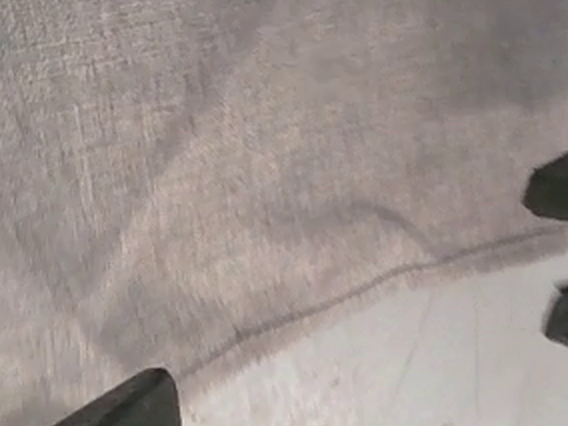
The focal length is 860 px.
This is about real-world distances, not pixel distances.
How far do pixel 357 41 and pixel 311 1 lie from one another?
2.1 cm

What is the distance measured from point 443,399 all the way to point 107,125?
18.7cm

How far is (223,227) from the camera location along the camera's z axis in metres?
0.25

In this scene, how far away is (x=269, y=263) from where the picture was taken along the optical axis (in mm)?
261

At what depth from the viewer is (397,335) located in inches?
12.16

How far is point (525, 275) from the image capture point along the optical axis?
354 millimetres

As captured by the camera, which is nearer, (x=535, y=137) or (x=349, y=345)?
(x=349, y=345)

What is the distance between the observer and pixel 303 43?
0.819 ft

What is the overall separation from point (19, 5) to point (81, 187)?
0.04 m

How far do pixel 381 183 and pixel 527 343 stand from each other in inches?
5.26

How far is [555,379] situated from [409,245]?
0.474 ft

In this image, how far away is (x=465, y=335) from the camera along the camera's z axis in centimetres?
33.6

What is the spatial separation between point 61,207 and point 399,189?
4.64 inches

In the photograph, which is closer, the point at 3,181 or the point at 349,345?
the point at 3,181

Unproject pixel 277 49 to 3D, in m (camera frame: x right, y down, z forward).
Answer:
(-0.001, -0.045, 0.244)

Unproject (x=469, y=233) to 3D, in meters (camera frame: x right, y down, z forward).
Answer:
(0.070, 0.008, 0.320)

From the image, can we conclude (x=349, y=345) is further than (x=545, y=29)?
No

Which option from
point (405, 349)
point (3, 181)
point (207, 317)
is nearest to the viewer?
point (3, 181)

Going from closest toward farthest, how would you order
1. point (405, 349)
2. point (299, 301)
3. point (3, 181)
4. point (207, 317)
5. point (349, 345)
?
point (3, 181), point (207, 317), point (299, 301), point (349, 345), point (405, 349)

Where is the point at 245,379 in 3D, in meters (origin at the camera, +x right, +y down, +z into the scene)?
(-0.012, 0.052, 0.267)

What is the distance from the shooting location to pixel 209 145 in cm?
23.7

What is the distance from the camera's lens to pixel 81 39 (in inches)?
8.25

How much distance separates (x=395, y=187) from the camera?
0.29 m
